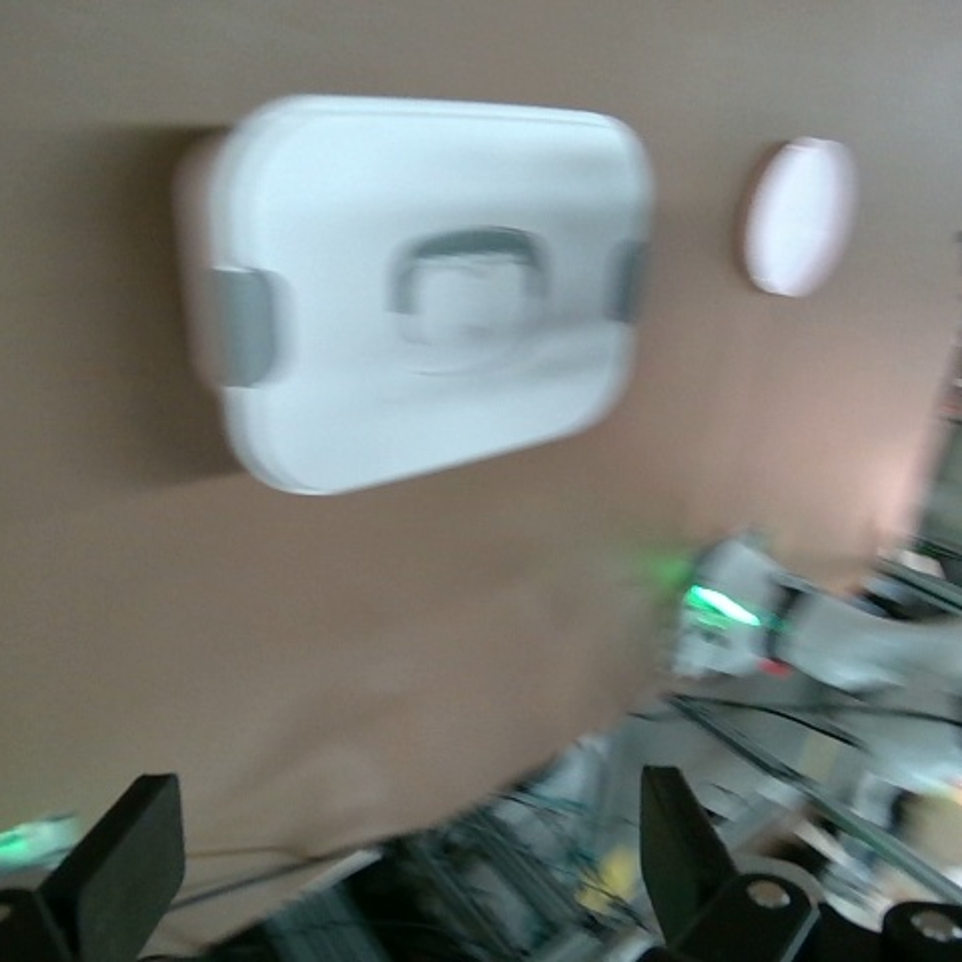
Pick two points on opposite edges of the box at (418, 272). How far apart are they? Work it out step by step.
Real span ≈ 24.2 cm
Opposite edges: (418, 101), (418, 473)
Span in the image = 473 - 101 = 372 px
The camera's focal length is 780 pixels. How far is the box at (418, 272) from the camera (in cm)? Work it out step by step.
Depth = focal length * real span / span in the image = 780 * 24.2 / 372 = 50.7 cm
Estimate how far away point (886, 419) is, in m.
1.37
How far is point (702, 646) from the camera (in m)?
1.16
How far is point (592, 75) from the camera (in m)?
0.71
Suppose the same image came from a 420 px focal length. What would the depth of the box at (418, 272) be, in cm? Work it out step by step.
Depth = focal length * real span / span in the image = 420 * 24.2 / 372 = 27.3 cm
